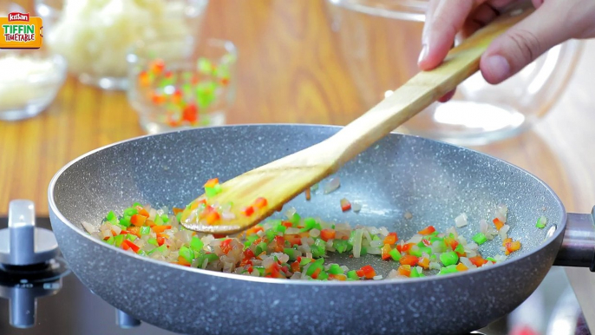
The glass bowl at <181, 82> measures 9.0 cm across.
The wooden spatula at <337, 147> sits 66.9 cm from the camera.
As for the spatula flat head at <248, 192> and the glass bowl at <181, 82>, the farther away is the glass bowl.
